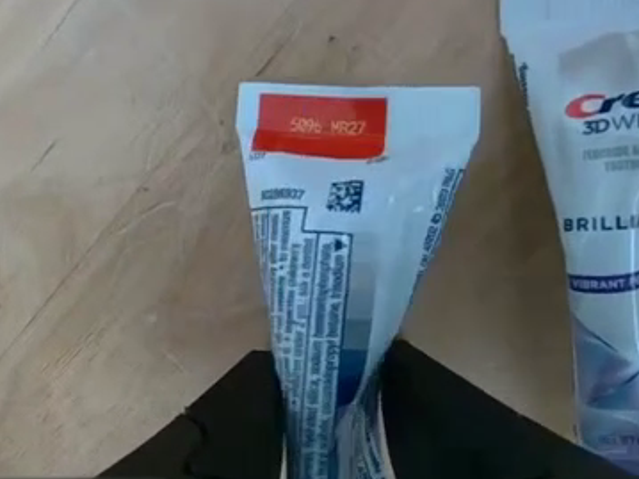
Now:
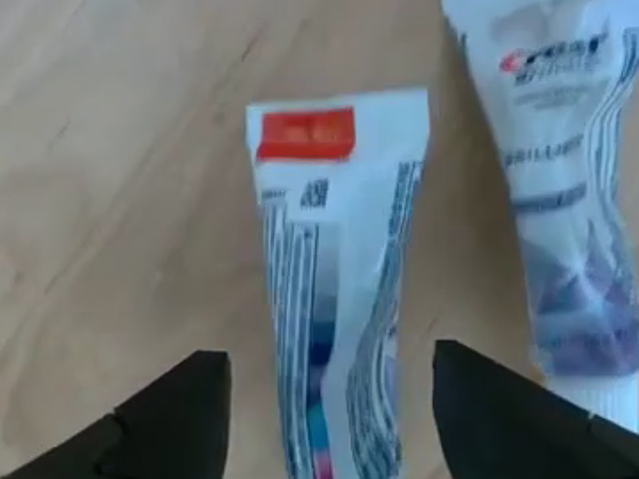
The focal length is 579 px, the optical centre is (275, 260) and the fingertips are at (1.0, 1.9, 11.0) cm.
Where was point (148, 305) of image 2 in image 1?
[139, 348]
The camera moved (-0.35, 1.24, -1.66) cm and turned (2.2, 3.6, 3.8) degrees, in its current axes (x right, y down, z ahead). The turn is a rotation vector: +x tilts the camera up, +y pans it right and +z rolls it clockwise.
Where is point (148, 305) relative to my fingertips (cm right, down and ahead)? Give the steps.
In image 1: (139, 348)
Lens distortion: small
Corrected for the turn = (139, 348) rotated by (-2.2, -3.6, -3.8) degrees = (106, 383)
Parallax in y = 383 - 305 = 78 px
Pixels from centre = 383 - 260 = 123 px
Depth = (focal length * move down - pixels from centre * move ahead) / parallax = (579 * 1.24 - 123 * (-1.66)) / 78 = (717.96 - (-204.18)) / 78 = 922.14 / 78 = 11.8 cm
Right of the camera = (x - centre x) * depth / focal length = (148 - 275) * 11.8 / 579 = -2.6 cm
Down from the camera = (y - centre y) * depth / focal length = (305 - 260) * 11.8 / 579 = 0.9 cm
From the fingertips = (right, down, depth) - fingertips = (-2.6, 0.9, 11.8) - (1.0, 1.9, 11.0) = (-3.6, -1.0, 0.8) cm
Between the fingers? maybe
